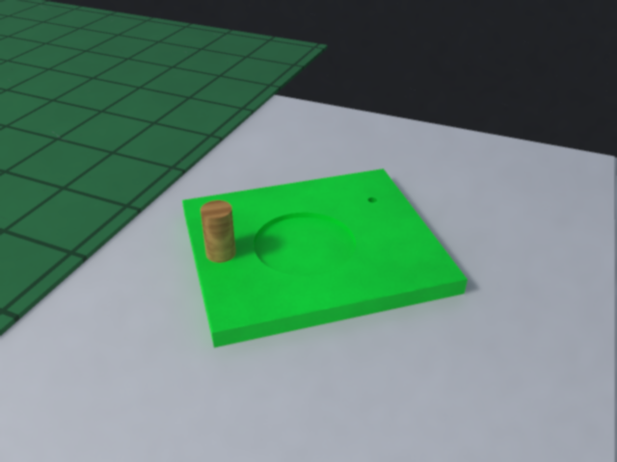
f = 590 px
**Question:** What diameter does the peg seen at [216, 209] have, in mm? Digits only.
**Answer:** 14

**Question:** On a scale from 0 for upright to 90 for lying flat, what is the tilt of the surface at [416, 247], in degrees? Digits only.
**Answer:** 90

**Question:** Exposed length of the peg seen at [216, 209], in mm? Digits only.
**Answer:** 25

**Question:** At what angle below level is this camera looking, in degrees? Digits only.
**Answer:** 37

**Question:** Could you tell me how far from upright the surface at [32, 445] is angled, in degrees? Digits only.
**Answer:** 90

